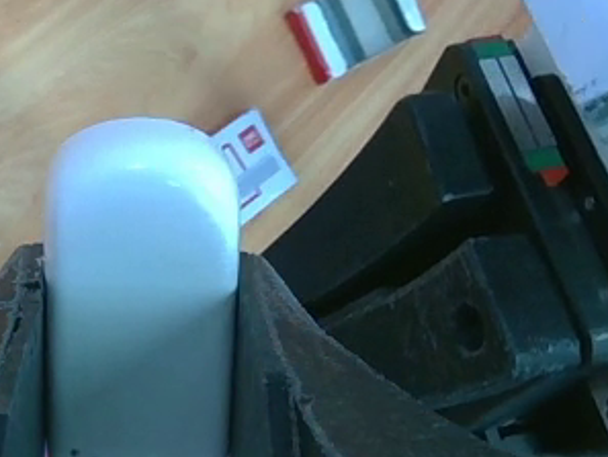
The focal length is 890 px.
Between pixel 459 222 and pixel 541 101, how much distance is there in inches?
1.06

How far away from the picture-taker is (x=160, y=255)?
11.9cm

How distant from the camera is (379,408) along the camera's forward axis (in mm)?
88

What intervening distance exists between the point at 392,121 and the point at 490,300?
36 mm

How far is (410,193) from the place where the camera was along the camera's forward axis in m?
0.157

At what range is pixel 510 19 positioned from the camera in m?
0.499

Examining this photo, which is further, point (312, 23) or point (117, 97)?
point (312, 23)

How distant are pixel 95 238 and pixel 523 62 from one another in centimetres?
9.0

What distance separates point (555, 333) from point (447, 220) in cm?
2.5

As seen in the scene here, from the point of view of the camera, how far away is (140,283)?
0.120m

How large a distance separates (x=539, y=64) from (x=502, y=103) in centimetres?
1.3

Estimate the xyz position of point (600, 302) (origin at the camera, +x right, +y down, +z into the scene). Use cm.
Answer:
(4.5, 1.1, 14.8)

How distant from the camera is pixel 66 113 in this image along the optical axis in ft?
1.145

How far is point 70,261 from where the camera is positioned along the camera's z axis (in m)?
0.117

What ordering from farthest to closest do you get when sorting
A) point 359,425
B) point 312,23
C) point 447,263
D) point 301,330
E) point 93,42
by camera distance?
point 312,23, point 93,42, point 447,263, point 301,330, point 359,425

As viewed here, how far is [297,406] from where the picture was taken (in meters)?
0.087

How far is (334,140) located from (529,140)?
270mm

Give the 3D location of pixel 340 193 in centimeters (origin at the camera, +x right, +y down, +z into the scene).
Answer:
(0.6, -0.7, 17.3)

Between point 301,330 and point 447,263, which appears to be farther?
point 447,263

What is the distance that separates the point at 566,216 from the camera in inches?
6.06

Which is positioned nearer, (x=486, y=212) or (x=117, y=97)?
(x=486, y=212)

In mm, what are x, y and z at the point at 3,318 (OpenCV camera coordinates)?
(-37, 11, 104)

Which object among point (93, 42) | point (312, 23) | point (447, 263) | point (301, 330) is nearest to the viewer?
point (301, 330)
